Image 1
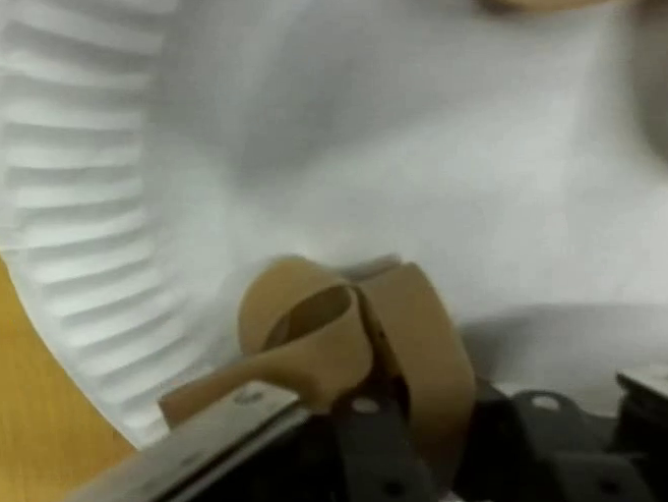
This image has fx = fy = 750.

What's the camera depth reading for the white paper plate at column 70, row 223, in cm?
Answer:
15.3 centimetres
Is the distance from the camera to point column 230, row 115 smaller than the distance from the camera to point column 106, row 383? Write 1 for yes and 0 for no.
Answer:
1
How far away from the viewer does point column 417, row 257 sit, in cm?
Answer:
15.7 centimetres
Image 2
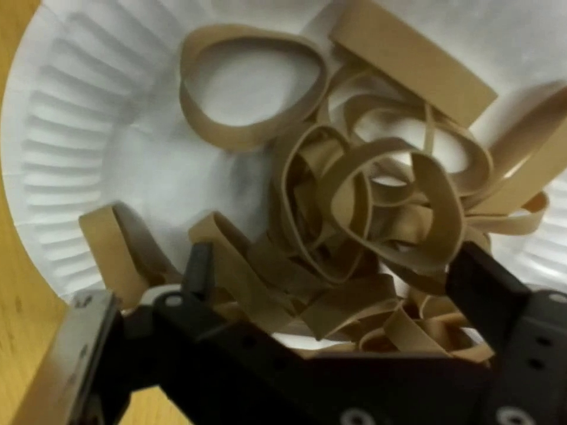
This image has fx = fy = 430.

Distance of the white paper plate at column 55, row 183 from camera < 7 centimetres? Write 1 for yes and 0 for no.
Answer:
0
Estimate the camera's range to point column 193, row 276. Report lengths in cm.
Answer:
12.8 centimetres
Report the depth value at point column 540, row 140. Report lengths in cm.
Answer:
13.2 centimetres
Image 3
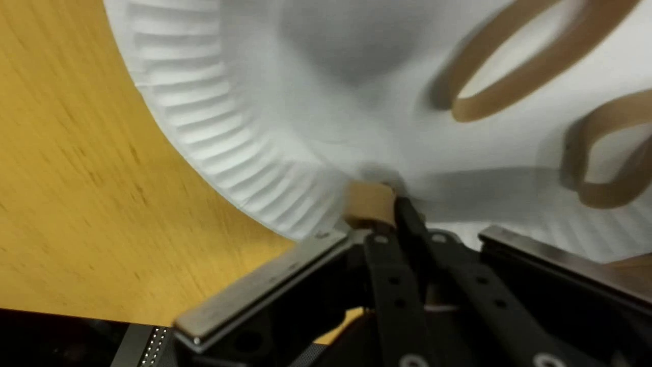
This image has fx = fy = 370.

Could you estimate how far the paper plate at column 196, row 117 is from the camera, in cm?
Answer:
14.0 centimetres
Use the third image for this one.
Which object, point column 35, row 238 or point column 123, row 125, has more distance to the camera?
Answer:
point column 35, row 238
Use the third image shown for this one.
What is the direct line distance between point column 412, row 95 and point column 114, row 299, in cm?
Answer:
32.7 centimetres
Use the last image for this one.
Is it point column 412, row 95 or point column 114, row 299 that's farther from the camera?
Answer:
point column 114, row 299
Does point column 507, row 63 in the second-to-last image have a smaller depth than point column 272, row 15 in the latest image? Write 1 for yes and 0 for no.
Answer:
0
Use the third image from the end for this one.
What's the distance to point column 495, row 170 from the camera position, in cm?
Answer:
14.6 centimetres
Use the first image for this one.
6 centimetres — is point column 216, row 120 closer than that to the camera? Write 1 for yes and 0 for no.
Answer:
0
